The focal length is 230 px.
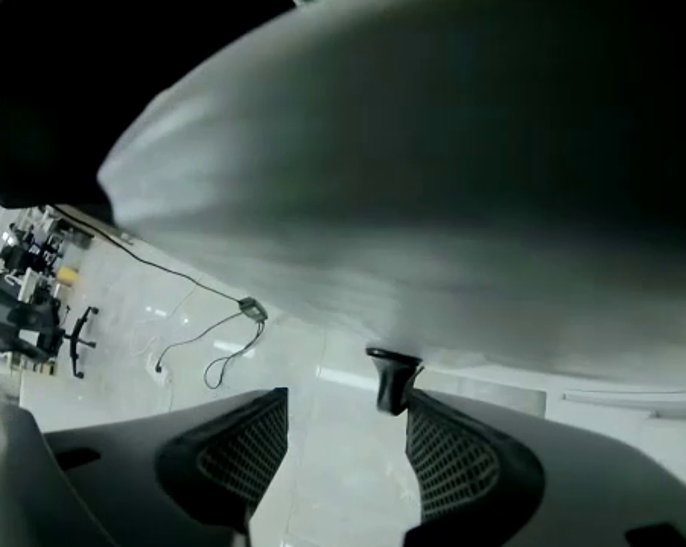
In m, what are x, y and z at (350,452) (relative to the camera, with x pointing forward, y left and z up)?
(0.537, -0.018, -0.498)

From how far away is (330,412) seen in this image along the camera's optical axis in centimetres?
60.6

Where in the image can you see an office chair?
(17, 315)

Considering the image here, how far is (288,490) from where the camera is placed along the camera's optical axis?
1.731 feet

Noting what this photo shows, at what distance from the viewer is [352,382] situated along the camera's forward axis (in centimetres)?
62.8

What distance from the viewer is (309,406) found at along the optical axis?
0.634 meters

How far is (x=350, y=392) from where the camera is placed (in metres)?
0.616

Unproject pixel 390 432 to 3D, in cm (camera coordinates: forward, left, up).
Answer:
(53.0, -12.5, -42.8)

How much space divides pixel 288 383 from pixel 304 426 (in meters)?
0.145

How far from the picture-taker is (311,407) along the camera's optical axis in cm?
63.0

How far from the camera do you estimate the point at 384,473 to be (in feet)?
1.585

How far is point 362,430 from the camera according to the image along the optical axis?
0.556 meters
